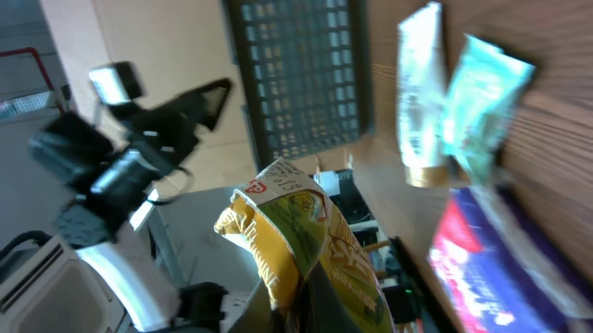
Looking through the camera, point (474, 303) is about 10.7 inches away.
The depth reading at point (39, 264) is 79.8 inches.
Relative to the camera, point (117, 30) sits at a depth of 35.0 inches.
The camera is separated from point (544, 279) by 8.8 inches.
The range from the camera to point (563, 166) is 8.8 inches.
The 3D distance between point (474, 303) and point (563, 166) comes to 5.5 inches.
